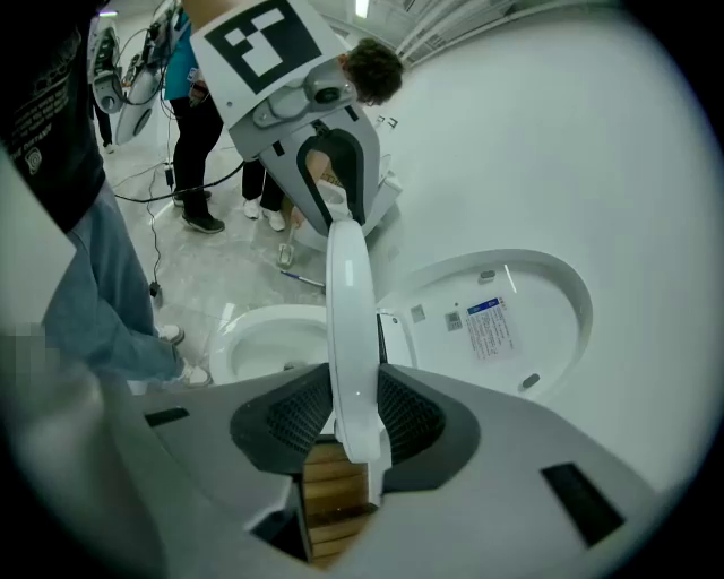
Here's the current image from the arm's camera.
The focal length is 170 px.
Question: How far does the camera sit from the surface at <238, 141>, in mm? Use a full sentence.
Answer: The surface at <238, 141> lies at roughly 94 mm from the camera.

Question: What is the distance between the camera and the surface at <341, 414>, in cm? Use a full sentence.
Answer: From the viewpoint of this photo, the surface at <341, 414> is 9.7 cm away.

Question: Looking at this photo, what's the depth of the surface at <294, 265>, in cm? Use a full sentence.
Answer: In this image, the depth of the surface at <294, 265> is roughly 110.8 cm.

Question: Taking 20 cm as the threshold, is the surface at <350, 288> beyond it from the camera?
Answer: no

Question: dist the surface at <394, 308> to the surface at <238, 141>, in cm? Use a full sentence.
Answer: From the surface at <394, 308> to the surface at <238, 141> it is 55.6 cm.

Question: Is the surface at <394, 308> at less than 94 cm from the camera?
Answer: yes

